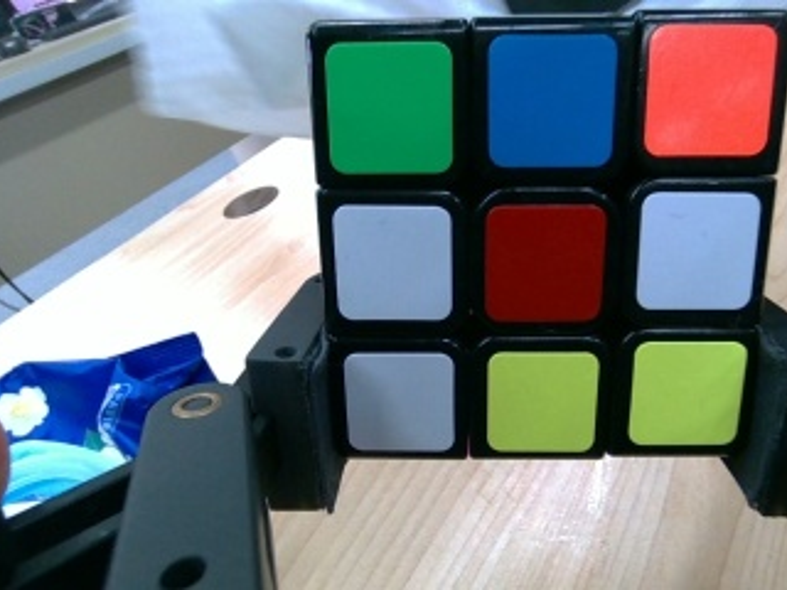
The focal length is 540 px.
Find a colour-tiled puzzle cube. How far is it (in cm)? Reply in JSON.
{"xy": [547, 239], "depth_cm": 7.5}
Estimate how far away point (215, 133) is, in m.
1.610
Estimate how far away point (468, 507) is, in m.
0.188
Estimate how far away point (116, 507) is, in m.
0.069
